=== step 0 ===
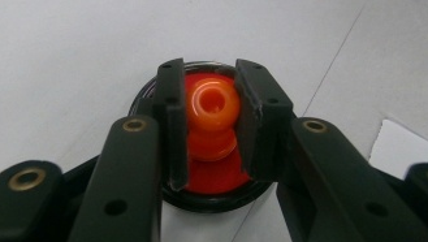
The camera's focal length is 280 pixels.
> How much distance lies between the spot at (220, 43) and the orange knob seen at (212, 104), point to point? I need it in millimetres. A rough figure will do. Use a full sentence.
The vector from the spot at (220, 43) to the orange knob seen at (212, 104) has a length of 62 millimeters.
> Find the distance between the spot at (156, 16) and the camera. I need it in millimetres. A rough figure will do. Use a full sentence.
The scene depth at the spot at (156, 16) is 156 millimeters.
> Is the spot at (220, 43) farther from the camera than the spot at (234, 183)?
Yep
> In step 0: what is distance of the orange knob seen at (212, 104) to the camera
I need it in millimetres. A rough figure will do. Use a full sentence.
Looking through the camera, the orange knob seen at (212, 104) is about 103 millimeters away.
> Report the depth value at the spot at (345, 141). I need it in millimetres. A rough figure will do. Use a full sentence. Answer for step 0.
The spot at (345, 141) lies at roughly 72 millimeters from the camera.
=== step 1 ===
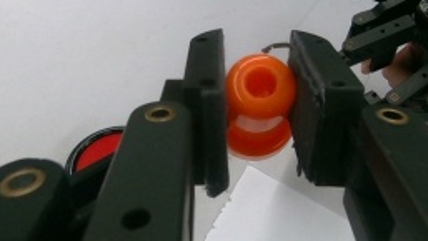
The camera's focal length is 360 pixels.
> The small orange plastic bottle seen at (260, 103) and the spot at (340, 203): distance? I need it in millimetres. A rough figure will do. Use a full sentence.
From the small orange plastic bottle seen at (260, 103) to the spot at (340, 203) it is 190 millimeters.
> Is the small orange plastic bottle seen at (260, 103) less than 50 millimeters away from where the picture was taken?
Nope
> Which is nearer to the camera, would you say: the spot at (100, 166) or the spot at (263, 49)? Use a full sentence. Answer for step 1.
In the depth comparison of the spot at (100, 166) and the spot at (263, 49), the closer one is the spot at (100, 166).
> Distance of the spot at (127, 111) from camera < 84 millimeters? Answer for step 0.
Nope
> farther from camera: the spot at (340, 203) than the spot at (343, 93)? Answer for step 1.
Yep
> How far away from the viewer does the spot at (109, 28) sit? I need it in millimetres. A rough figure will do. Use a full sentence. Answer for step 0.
Along the camera's viewing axis, the spot at (109, 28) is 149 millimeters out.
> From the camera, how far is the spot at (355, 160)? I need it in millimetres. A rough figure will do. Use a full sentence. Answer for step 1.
The spot at (355, 160) lies at roughly 78 millimeters from the camera.
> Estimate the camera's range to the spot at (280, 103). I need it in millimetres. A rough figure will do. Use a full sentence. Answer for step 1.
The camera sees the spot at (280, 103) at a depth of 98 millimeters.
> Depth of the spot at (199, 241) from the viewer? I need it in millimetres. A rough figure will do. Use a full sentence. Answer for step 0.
The camera is separated from the spot at (199, 241) by 111 millimeters.
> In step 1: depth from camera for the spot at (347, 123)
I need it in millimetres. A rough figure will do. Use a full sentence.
The image puts the spot at (347, 123) at a depth of 81 millimeters.
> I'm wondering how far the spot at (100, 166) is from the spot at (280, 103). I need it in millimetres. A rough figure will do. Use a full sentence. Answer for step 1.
From the spot at (280, 103) to the spot at (100, 166) it is 49 millimeters.
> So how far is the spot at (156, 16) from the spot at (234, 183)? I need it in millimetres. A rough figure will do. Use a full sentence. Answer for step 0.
The spot at (156, 16) and the spot at (234, 183) sit about 104 millimeters from each other.
